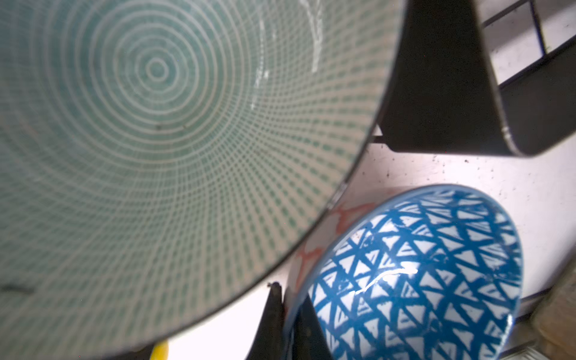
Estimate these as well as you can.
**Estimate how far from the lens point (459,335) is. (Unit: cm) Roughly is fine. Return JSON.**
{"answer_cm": 11}

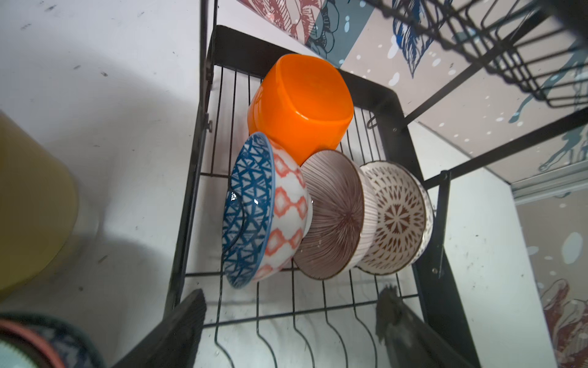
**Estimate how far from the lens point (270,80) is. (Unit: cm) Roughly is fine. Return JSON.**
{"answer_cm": 21}

